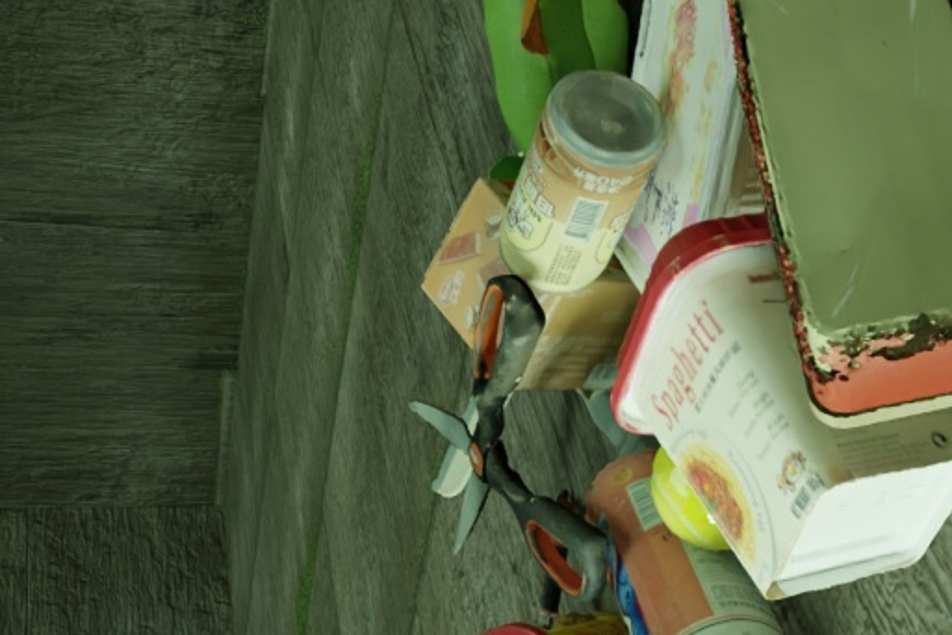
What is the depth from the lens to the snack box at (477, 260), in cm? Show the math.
Edges: (444, 236), (615, 360)
Physical span across the line of sight ~ 11.8 cm
Apparent span = sqrt((615 - 444)**2 + (360 - 236)**2) = 211 px
Focal length ~ 1700 px
Distance from the camera = focal length * physical span / apparent span = 1700 * 11.8 / 211 = 95.1 cm
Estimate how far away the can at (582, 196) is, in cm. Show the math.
Edges: (625, 75), (540, 294)
Physical span across the line of sight ~ 11.5 cm
Apparent span = sqrt((625 - 540)**2 + (294 - 75)**2) = 235 px
Distance from the camera = focal length * physical span / apparent span = 1700 * 11.5 / 235 = 83.2 cm
